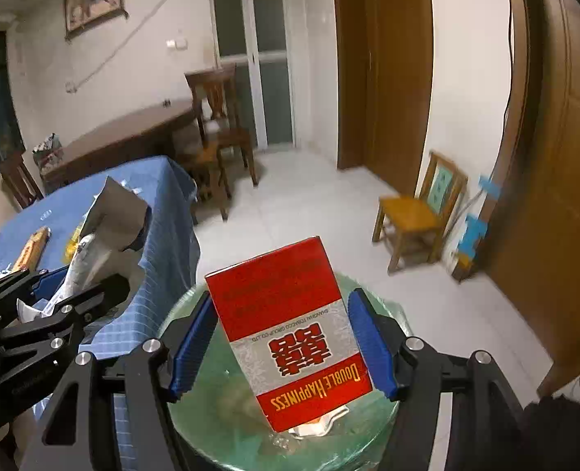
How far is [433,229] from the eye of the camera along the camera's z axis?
98.8 cm

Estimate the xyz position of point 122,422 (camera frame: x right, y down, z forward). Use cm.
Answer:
(-14.3, 16.2, 13.3)

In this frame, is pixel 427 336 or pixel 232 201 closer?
pixel 427 336

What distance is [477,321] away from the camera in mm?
848

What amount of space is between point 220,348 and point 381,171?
181.9 cm

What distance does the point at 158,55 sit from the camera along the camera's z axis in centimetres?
145.3

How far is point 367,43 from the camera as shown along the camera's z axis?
1.348 metres

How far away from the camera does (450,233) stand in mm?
1036

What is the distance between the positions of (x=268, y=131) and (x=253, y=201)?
3.178 ft

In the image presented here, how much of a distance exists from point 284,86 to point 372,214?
1463mm

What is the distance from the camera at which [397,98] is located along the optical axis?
1326mm

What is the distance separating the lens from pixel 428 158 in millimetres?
1051

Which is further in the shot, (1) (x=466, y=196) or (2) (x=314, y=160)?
(2) (x=314, y=160)

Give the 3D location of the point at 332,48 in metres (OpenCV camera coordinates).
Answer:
(0.326, -1.386, 1.466)

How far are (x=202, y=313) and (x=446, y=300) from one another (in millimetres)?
1190

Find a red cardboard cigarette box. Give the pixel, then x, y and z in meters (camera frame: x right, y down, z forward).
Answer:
(294, 333), at (0.002, 0.042, 0.102)

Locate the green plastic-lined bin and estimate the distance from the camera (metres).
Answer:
[208, 422], 0.177 metres

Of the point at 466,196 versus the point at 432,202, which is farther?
the point at 432,202

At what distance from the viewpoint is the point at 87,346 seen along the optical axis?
18.7 cm
